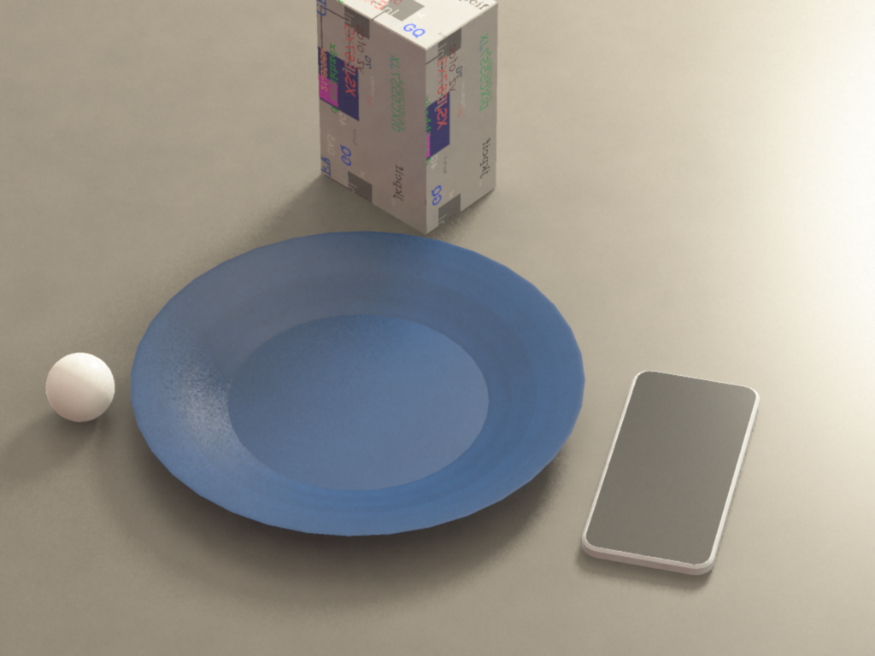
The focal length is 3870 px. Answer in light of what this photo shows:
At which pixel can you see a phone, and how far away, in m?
(671, 472), 2.212 m

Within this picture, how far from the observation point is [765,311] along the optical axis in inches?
91.73

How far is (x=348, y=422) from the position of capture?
2250 millimetres

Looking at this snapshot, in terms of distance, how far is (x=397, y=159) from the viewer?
2.363m

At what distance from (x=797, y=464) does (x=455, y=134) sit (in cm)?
30.5

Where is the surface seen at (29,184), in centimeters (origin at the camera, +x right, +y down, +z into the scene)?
(-25.5, -9.0, 242.2)

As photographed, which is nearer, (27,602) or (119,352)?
(27,602)

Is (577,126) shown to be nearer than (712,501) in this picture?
No

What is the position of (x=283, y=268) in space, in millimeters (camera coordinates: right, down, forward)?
(-93, -36, 2335)

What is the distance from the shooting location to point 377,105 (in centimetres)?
235.0

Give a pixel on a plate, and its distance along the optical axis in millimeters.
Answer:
(357, 383), 2276 millimeters

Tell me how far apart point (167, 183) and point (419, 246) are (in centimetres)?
18.1

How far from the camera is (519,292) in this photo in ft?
7.587

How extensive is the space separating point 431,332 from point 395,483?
0.132 m

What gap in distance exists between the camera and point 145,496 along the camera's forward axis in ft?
7.249

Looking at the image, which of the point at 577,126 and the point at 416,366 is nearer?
the point at 416,366

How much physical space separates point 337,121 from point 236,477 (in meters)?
0.286

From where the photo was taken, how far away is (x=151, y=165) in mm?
2436

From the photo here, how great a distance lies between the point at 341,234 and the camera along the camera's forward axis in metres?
2.350
